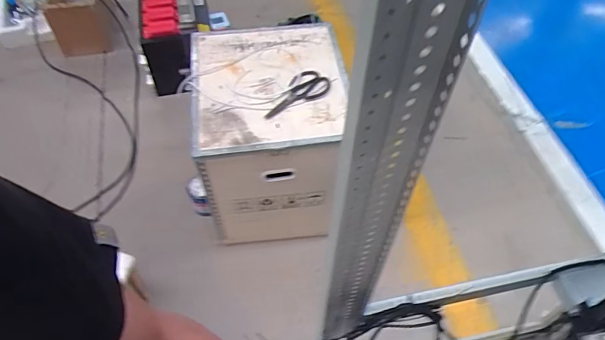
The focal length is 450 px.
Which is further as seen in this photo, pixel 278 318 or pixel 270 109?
pixel 278 318

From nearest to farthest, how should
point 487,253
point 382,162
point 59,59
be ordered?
point 382,162 < point 487,253 < point 59,59

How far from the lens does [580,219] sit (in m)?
1.734

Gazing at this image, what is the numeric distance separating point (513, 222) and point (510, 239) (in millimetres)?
75

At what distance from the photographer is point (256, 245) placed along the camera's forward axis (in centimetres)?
163.6

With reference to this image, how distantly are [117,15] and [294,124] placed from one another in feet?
4.870

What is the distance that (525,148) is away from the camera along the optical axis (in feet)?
6.257

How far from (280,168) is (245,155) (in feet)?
0.364

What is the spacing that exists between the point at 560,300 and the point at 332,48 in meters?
1.018

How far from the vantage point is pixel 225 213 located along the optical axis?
145.4cm

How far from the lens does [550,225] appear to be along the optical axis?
1683 millimetres

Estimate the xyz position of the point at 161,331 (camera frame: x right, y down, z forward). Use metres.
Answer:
(-0.127, 0.146, 0.408)

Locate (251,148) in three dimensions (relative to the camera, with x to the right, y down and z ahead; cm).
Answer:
(-13.5, -5.8, 120.6)

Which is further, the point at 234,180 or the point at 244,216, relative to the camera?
the point at 244,216

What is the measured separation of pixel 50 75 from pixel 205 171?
4.883 feet

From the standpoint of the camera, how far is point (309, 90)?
4.259 ft

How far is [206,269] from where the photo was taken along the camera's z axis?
158.0 cm

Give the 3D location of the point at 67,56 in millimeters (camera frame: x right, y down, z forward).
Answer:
(-1227, -591, 2359)

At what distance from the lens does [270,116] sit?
1.258m

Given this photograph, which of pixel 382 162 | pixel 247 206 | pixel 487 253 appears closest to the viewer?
pixel 382 162

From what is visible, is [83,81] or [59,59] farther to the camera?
[59,59]

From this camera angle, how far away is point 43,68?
2.305 m

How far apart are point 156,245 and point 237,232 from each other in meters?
0.305
